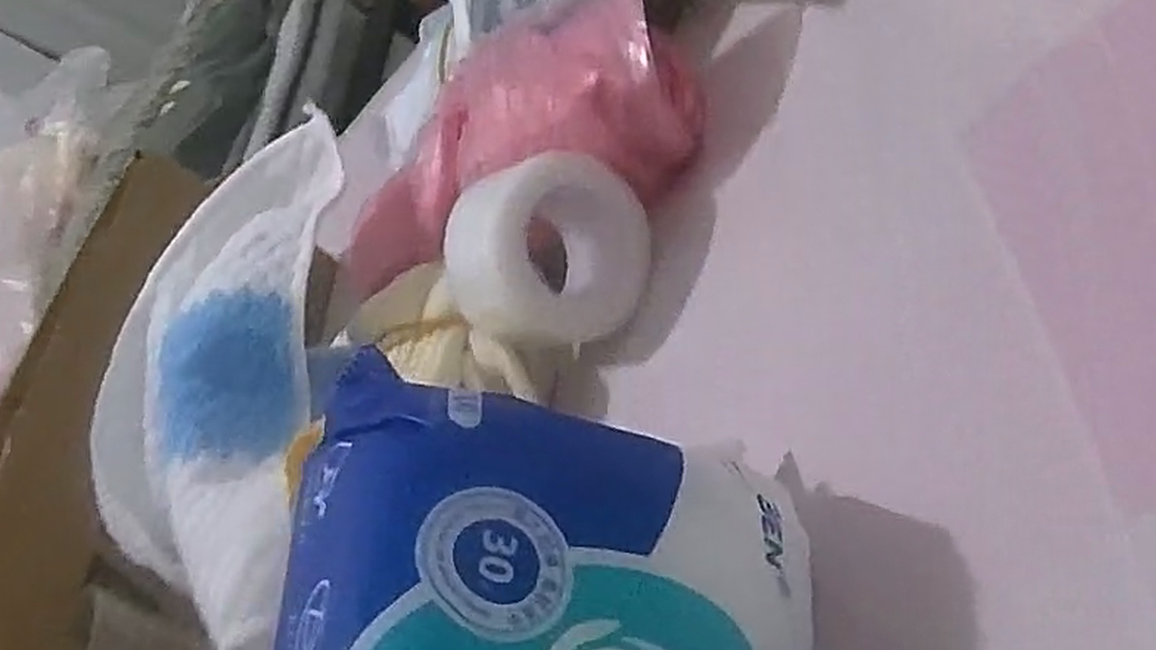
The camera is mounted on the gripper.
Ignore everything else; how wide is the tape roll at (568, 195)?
Approx. 1.9 inches.
